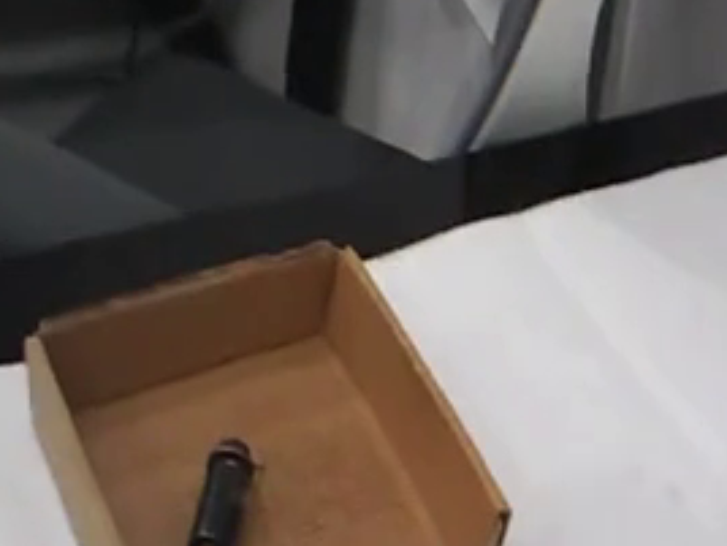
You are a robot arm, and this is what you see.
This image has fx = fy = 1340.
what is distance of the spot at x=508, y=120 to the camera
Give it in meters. 0.759 meters.
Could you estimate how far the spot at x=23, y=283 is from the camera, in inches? 22.3 inches.
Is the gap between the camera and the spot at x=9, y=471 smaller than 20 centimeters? Nope.
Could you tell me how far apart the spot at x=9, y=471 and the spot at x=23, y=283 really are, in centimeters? 10.4 centimeters.
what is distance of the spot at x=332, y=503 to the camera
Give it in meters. 0.487 meters.
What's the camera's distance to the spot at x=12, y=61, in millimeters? 1673 millimeters.
